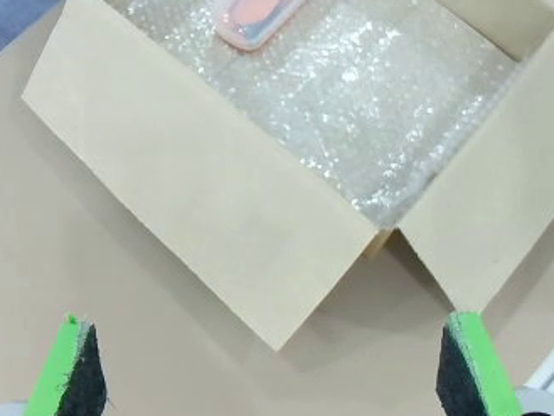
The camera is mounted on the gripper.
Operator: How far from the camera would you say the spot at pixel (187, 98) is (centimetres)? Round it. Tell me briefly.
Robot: The distance between the lens and the spot at pixel (187, 98) is 47 cm.
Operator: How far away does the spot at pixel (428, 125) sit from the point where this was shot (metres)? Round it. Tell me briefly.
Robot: From where the picture was taken, the spot at pixel (428, 125) is about 0.54 m away.
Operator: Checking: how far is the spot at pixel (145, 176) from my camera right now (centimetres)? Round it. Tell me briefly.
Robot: The estimated depth of the spot at pixel (145, 176) from the camera is 50 cm.
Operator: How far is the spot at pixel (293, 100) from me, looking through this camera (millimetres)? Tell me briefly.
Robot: From the viewpoint of this photo, the spot at pixel (293, 100) is 554 mm away.
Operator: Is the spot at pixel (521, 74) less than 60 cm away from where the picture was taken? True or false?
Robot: True.
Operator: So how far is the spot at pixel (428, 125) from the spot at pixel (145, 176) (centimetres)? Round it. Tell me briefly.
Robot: distance from the spot at pixel (428, 125) to the spot at pixel (145, 176) is roughly 26 cm
